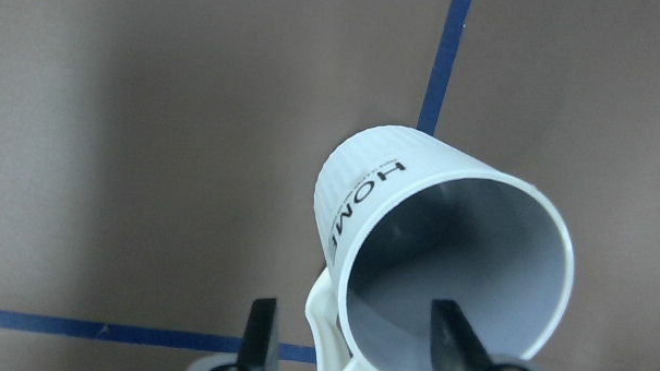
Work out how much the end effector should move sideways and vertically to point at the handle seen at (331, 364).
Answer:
left 0.005 m, down 0.038 m
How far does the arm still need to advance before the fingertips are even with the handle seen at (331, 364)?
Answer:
0.046 m
